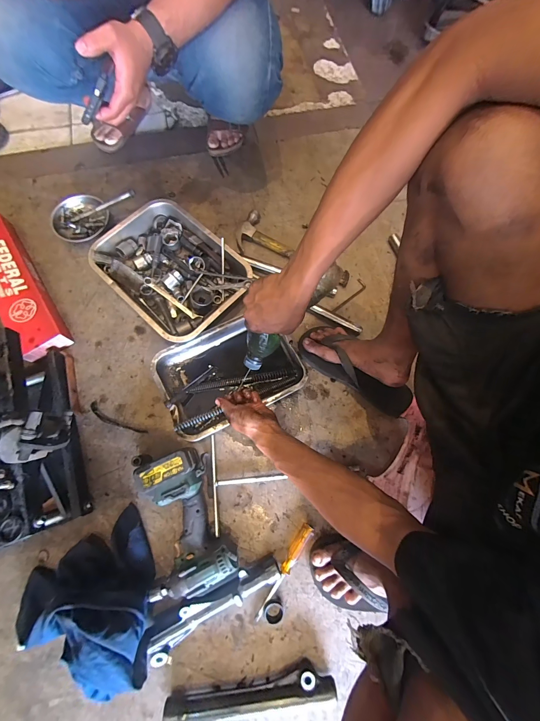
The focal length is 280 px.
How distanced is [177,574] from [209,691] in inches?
8.01

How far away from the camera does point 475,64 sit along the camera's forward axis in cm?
19.0

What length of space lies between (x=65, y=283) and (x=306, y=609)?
93.5cm

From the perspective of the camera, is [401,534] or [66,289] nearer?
[401,534]

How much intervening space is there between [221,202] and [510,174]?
30.41 inches

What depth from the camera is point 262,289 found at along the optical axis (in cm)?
38.9

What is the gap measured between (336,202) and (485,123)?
0.390 feet

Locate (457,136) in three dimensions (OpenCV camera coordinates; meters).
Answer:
(0.138, -0.164, 0.209)

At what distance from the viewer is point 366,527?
13.28 inches

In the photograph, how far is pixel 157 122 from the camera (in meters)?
0.983

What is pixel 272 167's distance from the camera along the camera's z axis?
863 mm

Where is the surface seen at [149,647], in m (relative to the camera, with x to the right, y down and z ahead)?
(-0.205, 0.485, 0.482)

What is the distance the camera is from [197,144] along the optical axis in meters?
0.885

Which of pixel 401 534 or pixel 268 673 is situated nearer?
pixel 401 534

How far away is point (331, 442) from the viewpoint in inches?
24.76

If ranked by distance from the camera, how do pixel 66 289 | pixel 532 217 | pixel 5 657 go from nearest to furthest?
1. pixel 532 217
2. pixel 5 657
3. pixel 66 289

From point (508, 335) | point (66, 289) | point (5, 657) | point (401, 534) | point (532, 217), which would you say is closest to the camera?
point (532, 217)

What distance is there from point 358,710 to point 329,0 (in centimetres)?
206.0

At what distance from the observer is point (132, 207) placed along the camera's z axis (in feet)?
2.726

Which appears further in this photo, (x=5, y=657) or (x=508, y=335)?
(x=5, y=657)

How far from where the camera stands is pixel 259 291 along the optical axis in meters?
0.392

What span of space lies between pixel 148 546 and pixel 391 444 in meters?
0.540

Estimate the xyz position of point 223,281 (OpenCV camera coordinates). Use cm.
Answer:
(-11.6, -19.7, 71.2)
